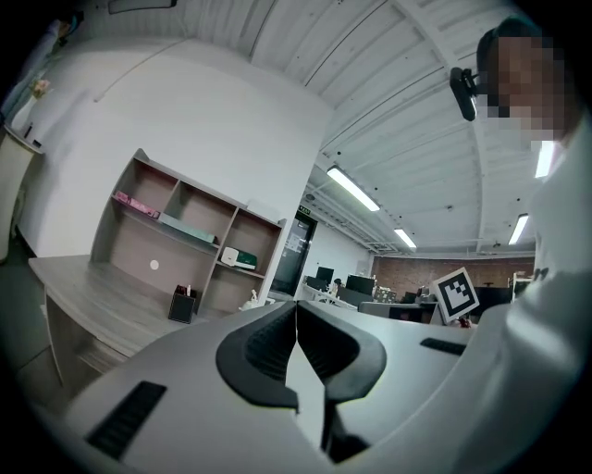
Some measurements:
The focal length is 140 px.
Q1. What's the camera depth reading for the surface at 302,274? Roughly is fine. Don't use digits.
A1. three hundred eighty-three centimetres

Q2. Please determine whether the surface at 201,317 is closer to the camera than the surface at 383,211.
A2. yes

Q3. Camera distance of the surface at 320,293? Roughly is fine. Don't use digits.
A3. three hundred one centimetres

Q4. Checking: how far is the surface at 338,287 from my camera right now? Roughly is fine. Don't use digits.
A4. two hundred seventy-one centimetres

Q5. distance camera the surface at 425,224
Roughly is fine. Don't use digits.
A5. two hundred sixty-seven centimetres

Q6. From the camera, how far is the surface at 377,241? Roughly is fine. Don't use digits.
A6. four hundred twenty-five centimetres

